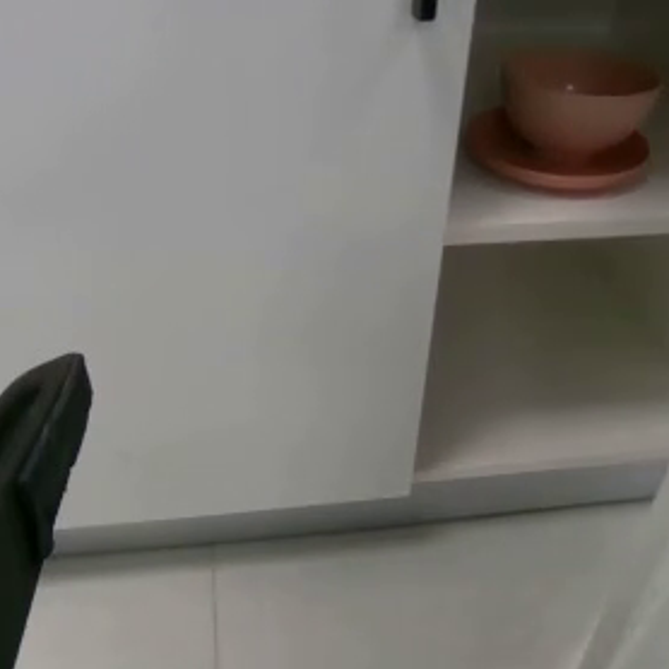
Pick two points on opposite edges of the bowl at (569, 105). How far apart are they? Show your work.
True size ≈ 12.5 cm
Endpoints: (506, 105), (653, 105)
Size in pixels = 653 − 506 = 147 px
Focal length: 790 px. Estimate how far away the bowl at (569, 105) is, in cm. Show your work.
Distance = focal length × true size ÷ size in pixels = 790 × 12.5 ÷ 147 = 67.2 cm
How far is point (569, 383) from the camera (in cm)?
90.6
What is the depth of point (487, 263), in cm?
104.3
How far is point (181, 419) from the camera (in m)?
0.69
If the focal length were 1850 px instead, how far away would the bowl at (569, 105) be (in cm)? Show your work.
Distance = focal length × true size ÷ size in pixels = 1850 × 12.5 ÷ 147 = 157.3 cm
